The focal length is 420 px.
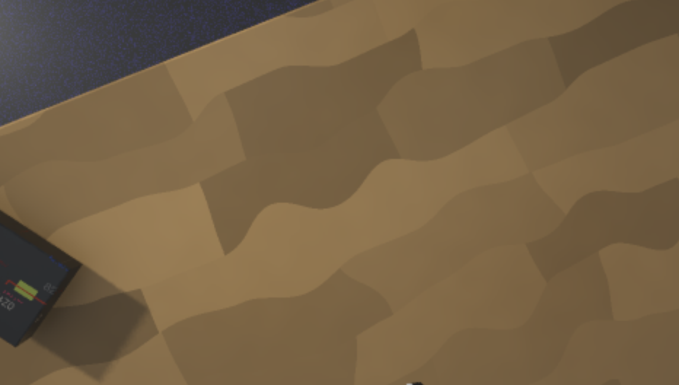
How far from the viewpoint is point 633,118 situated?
32.9cm

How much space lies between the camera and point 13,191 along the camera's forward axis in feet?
0.71

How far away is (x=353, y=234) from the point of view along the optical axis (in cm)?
27.3

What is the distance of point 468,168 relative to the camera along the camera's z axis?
0.29 metres

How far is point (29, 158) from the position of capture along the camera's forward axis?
219 millimetres

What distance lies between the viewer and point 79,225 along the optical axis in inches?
8.91
